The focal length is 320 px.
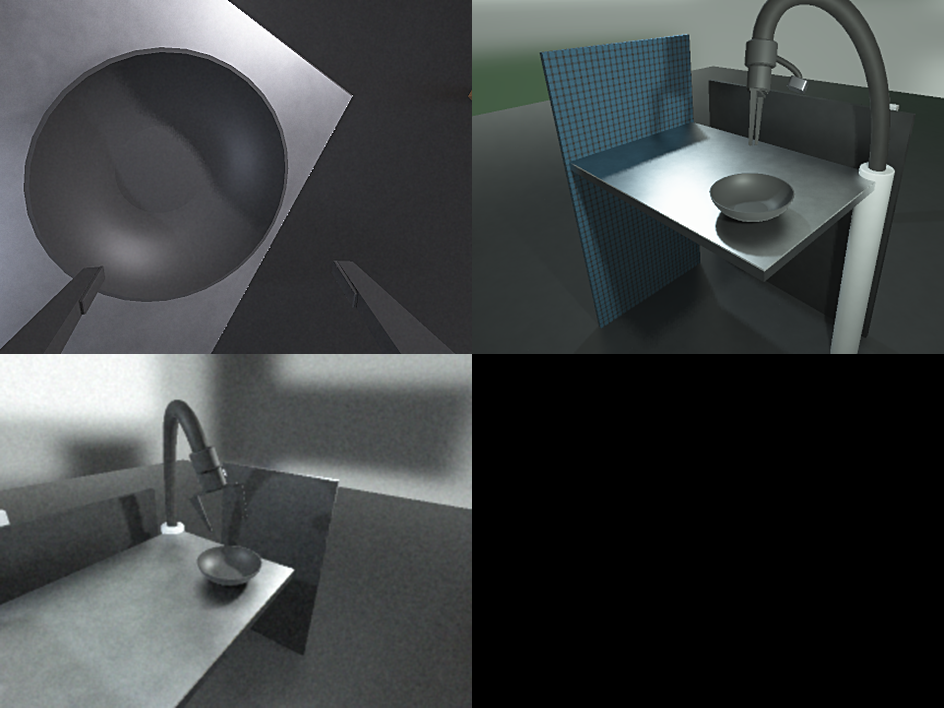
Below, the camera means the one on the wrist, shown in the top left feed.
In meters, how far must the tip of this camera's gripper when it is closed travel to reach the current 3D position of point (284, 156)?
0.152

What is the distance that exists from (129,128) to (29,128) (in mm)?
73

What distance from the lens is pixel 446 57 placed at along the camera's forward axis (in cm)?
140.2

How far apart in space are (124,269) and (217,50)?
203mm

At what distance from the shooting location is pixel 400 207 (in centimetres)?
156.8

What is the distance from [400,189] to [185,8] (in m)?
1.520

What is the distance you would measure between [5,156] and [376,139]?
1388 millimetres

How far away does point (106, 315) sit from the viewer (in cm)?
30.4

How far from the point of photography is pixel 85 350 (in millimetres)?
305

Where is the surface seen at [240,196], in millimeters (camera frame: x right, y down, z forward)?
(4, 18, 304)

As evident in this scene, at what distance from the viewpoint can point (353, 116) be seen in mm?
1294

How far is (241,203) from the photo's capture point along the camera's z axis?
0.304 meters

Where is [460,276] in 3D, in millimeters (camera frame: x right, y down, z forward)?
(1320, 590, 1961)

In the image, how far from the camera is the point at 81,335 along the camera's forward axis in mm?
299

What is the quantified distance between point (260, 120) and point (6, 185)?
20.7 cm

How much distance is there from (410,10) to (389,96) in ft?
1.060

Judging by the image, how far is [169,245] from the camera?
0.964 feet

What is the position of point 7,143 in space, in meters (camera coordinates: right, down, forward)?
(-0.171, -0.025, 0.231)

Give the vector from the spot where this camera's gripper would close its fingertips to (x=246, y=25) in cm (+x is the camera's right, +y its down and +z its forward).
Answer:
(1.6, -17.2, 14.1)

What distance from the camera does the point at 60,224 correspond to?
232 millimetres
